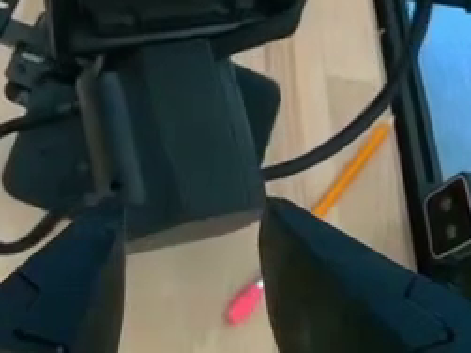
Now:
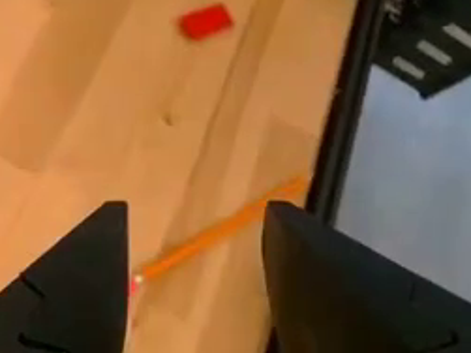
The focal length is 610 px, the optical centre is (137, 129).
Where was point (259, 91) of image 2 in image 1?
[304, 60]
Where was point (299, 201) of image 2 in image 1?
[391, 150]
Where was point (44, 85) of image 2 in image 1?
hidden
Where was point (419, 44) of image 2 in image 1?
out of view
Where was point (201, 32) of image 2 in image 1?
hidden
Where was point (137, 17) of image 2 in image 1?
hidden
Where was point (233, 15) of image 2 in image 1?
hidden
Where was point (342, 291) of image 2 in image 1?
on the gripper
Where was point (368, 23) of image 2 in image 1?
out of view
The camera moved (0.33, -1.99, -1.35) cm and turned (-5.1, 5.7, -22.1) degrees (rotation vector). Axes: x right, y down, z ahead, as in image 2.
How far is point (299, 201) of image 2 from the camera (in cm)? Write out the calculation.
In image 1: (391, 150)
Lens distortion: small
With the camera's turn undone = (391, 150) rotated by (5.1, -5.7, 22.1) degrees = (308, 176)
Shift in y = 176 − 201 = -25 px
Pixels from centre = 176 − 129 = 47 px
Depth = (focal length × move down − pixels from centre × move ahead) / shift = (610 × (-1.99) − 47 × (-1.35)) / (-25) = (-1213.9 − (-63.45)) / (-25) = -1150.45 / (-25) = 46.0 cm
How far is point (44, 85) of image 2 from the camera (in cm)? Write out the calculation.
In image 1: hidden, so can't triangulate
Depth ≈ 42.6 cm
